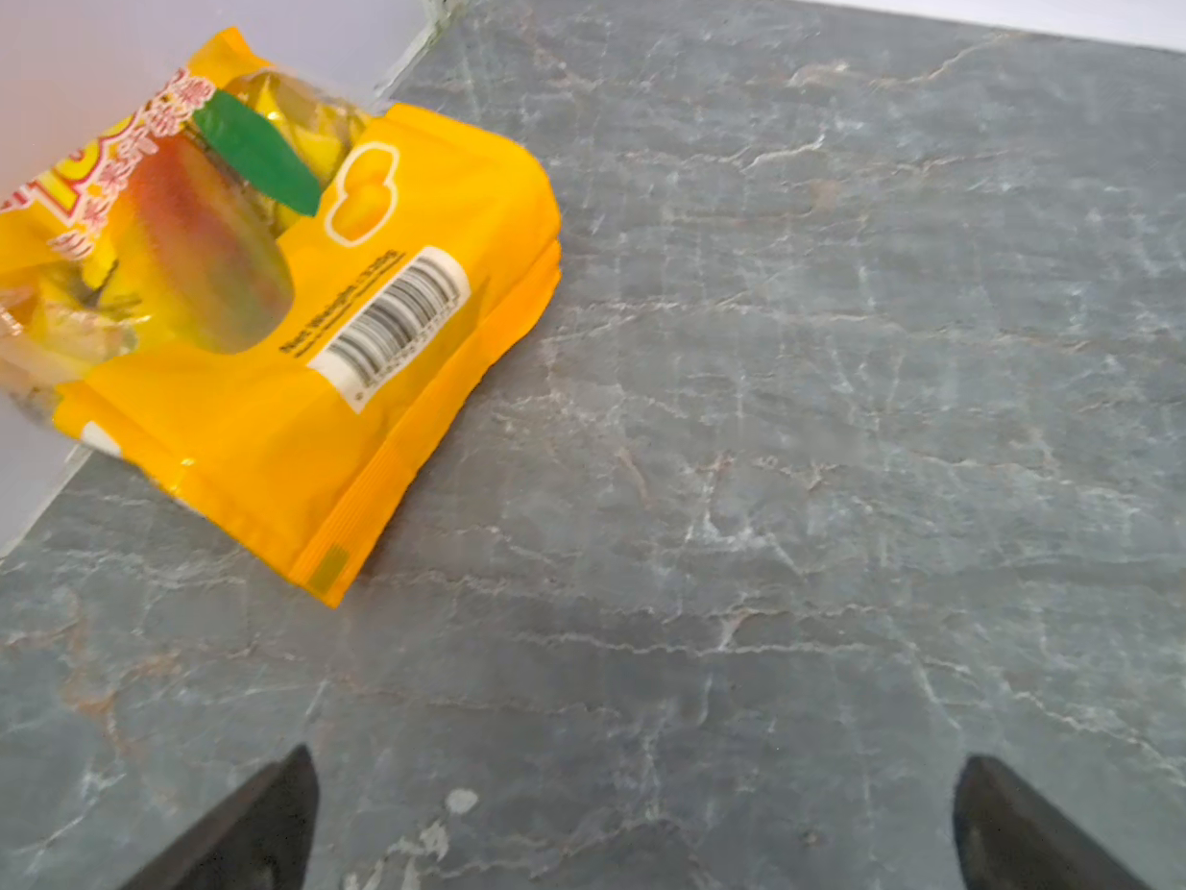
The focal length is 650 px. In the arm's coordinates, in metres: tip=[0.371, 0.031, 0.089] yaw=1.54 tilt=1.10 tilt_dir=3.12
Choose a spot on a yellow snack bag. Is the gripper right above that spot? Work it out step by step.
Yellow snack bag: at (250, 294)
Spot straight below the gripper: (613, 860)
Error right in the image ≈ -0.101 m
Error up in the image ≈ 0.124 m
Image right, in the arm's axes = (cos(yaw), sin(yaw)) = (cos(1.54), sin(1.54)) = (0.031, 1.000)
Image up, in the arm's axes = (-sin(yaw), cos(yaw)) = (-1.000, 0.031)
Move = error right · image right + error up · image up = -0.101 · (0.031, 1.000) + 0.124 · (-1.000, 0.031) = (-0.127, -0.097) m
New position = tip + move = (0.371, 0.031) + (-0.127, -0.097) = (0.244, -0.066) m
Distance to move = √((-0.127)² + (-0.097)²) = 0.160 m
Lined up (within 0.02 m)? 0.160 ≥ 0.02, so no
